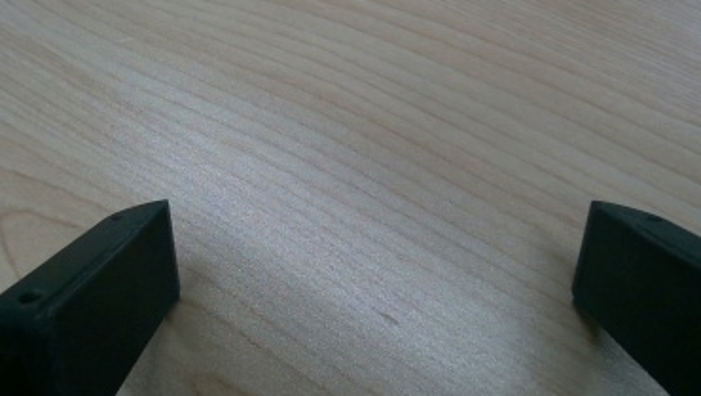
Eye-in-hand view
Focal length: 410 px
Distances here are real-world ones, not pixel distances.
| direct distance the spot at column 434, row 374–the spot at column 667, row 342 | 43 mm. |
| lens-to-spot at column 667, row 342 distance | 67 mm. |
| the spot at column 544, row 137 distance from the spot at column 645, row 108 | 33 mm. |
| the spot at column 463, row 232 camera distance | 105 mm. |
